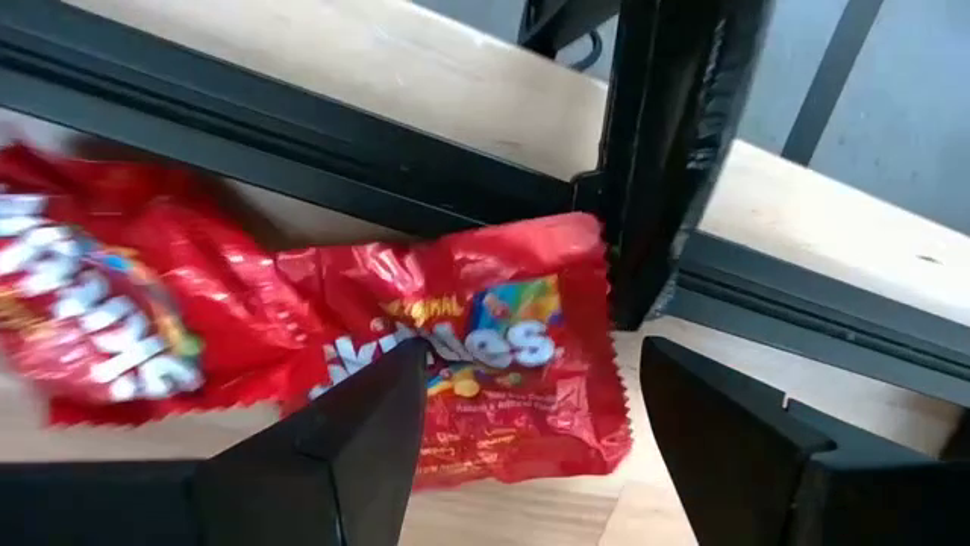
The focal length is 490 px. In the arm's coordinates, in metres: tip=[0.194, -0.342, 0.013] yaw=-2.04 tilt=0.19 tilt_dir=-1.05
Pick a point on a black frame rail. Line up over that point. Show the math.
Black frame rail: pixel (305, 138)
Going straight down, the gripper lands at: (541, 356)
Error right in the picture ≈ -0.047 m
Error up in the picture ≈ 0.046 m
Picture right, in the arm's axes = (cos(yaw), sin(yaw)) = (cos(-2.04), sin(-2.04)) = (-0.452, -0.892)
Picture up, in the arm's axes = (-sin(yaw), cos(yaw)) = (0.892, -0.452)
Move = error right × picture right + error up × picture up = -0.047 × (-0.452, -0.892) + 0.046 × (0.892, -0.452) = (0.062, 0.021) m
Target = tip + move = (0.194, -0.342) + (0.062, 0.021) = (0.256, -0.321) m
Length of the move = √(0.062² + 0.021²) = 0.065 m
Lined up before the move (within 0.02 m)? 0.065 ≥ 0.02, so no
